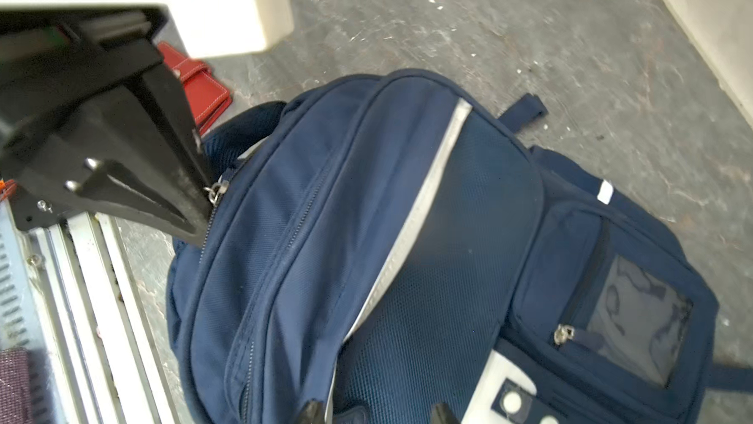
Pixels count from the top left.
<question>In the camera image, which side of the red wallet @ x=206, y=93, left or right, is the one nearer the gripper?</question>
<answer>right</answer>
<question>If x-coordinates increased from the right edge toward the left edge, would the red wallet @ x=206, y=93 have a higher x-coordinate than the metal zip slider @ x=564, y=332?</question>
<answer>yes</answer>
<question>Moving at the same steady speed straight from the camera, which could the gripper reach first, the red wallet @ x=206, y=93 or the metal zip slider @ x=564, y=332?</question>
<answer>the metal zip slider</answer>
